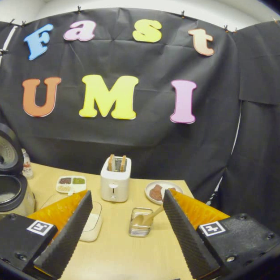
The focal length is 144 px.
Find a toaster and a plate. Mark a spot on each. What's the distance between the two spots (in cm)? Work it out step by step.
Toaster: pixel (115, 179), depth ≈ 56.7 cm
Plate: pixel (165, 186), depth ≈ 73.2 cm
Offset across the image ≈ 27.9 cm
Depth offset = 73.2 - 56.7 = 16.5 cm
Straight-line distance = sqrt(offset across the image^2 + depth offset^2) = sqrt(27.9^2 + 16.5^2) = 32.4 cm
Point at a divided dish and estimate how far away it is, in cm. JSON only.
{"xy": [71, 183], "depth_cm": 70.8}
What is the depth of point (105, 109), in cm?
86.7
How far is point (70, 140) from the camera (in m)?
0.894
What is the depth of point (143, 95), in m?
0.848
